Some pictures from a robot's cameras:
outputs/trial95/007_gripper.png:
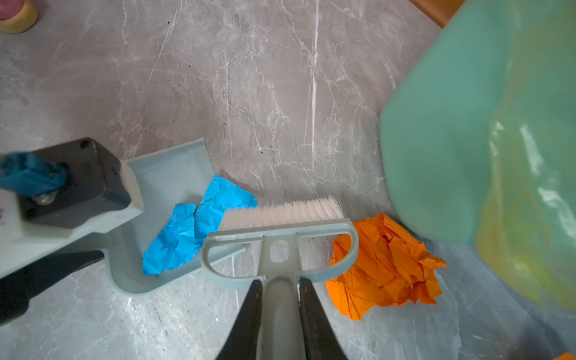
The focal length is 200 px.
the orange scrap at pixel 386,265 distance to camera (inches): 8
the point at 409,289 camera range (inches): 8
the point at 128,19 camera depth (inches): 11
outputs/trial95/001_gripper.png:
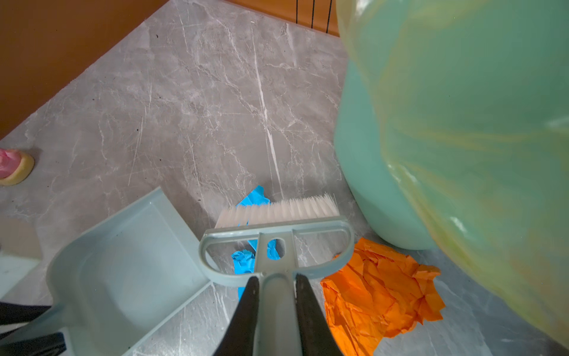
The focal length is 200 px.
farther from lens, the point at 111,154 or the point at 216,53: point at 216,53
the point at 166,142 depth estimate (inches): 13
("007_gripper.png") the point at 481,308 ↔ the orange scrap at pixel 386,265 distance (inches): 5
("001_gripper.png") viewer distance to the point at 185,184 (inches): 11
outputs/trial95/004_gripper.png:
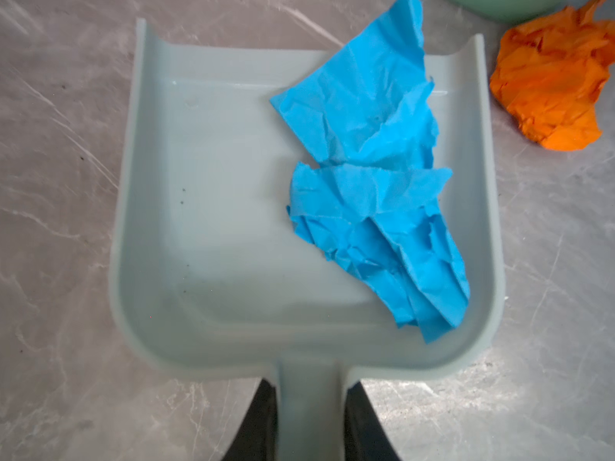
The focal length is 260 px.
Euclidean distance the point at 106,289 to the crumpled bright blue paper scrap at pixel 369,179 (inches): 9
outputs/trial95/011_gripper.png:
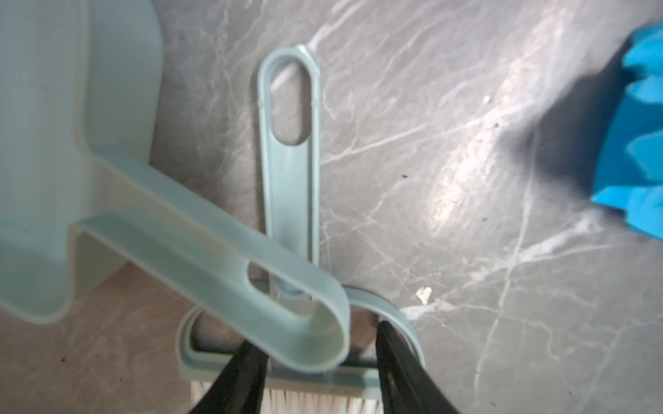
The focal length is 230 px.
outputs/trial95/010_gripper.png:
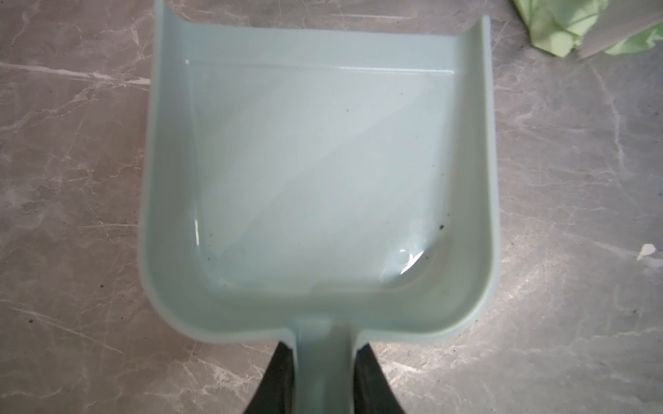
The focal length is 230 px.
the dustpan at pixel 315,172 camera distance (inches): 4
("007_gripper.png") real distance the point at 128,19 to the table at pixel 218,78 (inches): 6
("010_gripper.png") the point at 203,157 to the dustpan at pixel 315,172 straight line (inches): 2
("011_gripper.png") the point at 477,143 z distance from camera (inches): 3
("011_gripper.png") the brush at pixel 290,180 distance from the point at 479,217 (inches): 3
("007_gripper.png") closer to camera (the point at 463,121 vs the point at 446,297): point at 463,121
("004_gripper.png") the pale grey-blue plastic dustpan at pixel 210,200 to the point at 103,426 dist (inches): 8
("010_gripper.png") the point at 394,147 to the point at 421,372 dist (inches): 6
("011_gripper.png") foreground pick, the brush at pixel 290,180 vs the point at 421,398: point at 421,398
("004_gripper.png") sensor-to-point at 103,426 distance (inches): 8
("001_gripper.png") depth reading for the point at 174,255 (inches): 9
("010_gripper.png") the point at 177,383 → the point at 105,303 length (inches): 4
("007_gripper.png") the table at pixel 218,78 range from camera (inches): 11
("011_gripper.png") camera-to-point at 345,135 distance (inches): 3
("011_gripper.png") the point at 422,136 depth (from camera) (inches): 3
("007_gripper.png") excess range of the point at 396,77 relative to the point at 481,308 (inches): 3
